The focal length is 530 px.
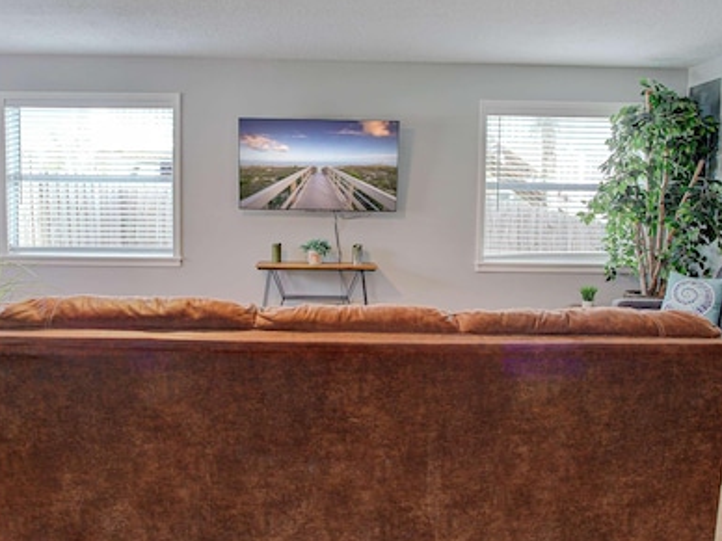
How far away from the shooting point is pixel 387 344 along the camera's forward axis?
4.80ft

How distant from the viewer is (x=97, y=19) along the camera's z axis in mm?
3253

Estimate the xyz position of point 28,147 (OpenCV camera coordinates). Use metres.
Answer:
(-2.76, -1.02, 4.23)

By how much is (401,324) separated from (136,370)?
743mm

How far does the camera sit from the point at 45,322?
1.48m

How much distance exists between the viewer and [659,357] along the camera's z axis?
1.50 meters

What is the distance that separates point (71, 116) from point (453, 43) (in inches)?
122

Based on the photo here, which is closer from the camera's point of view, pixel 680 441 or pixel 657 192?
pixel 680 441

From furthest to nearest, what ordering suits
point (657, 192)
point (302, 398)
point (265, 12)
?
point (657, 192)
point (265, 12)
point (302, 398)

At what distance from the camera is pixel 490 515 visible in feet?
5.16

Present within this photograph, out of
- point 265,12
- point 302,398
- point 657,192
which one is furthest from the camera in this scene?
point 657,192

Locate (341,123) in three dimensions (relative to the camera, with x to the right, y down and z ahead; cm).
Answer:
(-17, -119, 423)

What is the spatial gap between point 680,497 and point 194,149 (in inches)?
153

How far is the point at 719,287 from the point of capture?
363 centimetres

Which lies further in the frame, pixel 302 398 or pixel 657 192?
pixel 657 192

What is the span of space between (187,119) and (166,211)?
0.77 meters

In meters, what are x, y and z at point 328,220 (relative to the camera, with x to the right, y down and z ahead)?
(-0.28, -0.43, 4.44)

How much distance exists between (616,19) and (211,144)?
3.04 metres

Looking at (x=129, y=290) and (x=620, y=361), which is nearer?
(x=620, y=361)

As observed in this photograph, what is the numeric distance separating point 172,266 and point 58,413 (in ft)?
10.0

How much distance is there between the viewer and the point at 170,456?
4.90 feet

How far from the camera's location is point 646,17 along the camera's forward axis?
3.26 meters

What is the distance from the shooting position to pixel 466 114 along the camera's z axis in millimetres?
4415
